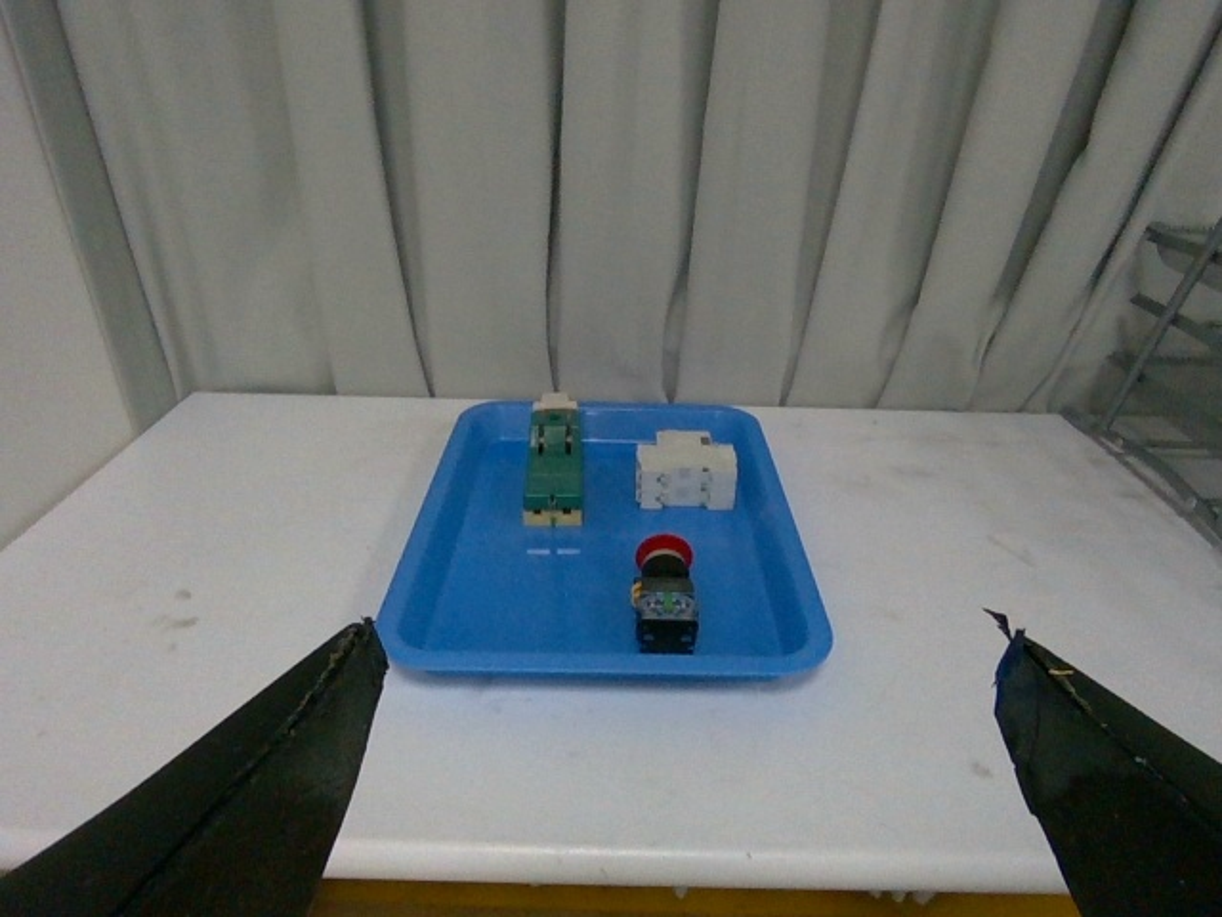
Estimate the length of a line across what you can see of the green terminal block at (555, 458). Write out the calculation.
Real span ≈ 4.2 cm
Edges: (527, 458), (581, 458)
Apparent span = 581 − 527 = 54 px
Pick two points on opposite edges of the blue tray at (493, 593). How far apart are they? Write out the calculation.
Real span ≈ 25.9 cm
Edges: (411, 536), (800, 543)
Apparent span = √((800 − 411)² + (543 − 536)²) = 389 px
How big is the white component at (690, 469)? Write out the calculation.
Real span ≈ 7.5 cm
Edges: (636, 469), (736, 469)
Apparent span = 736 − 636 = 100 px
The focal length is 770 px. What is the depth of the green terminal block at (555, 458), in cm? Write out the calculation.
Depth = focal length × real span ÷ apparent span = 770 × 4.2 ÷ 54 = 59.9 cm
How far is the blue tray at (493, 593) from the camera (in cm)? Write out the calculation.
Depth = focal length × real span ÷ apparent span = 770 × 25.9 ÷ 389 = 51.3 cm
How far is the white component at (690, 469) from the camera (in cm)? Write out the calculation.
Depth = focal length × real span ÷ apparent span = 770 × 7.5 ÷ 100 = 57.8 cm
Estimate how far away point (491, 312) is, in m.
0.691
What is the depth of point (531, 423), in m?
0.623
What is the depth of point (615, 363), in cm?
72.5
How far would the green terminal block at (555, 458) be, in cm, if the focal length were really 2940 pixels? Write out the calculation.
Depth = focal length × real span ÷ apparent span = 2940 × 4.2 ÷ 54 = 228.7 cm
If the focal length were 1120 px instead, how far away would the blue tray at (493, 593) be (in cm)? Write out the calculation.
Depth = focal length × real span ÷ apparent span = 1120 × 25.9 ÷ 389 = 74.6 cm
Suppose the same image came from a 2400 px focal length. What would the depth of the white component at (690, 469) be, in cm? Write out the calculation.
Depth = focal length × real span ÷ apparent span = 2400 × 7.5 ÷ 100 = 180.0 cm
